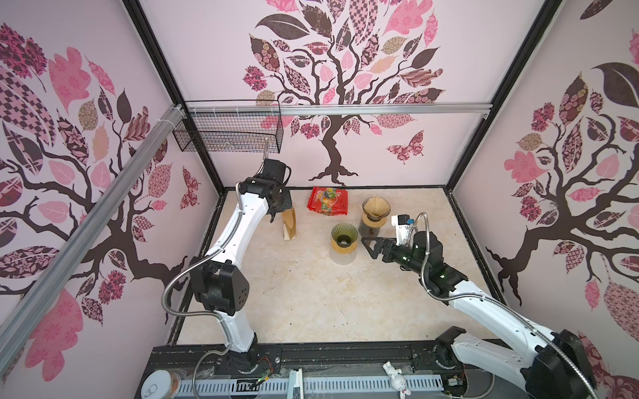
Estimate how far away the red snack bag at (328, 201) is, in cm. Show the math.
True span: about 18.6 cm
Opposite edges: (308, 201), (347, 201)
Apparent span = 347 - 308 = 39 px
Focal length: about 240 px
Depth = focal length * true span / apparent span = 240 * 18.6 / 39 = 114.5 cm
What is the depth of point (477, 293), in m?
0.534
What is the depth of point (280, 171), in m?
0.678
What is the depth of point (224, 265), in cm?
46.0
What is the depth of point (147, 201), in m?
0.763
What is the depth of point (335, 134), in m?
1.060
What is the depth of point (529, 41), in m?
0.765
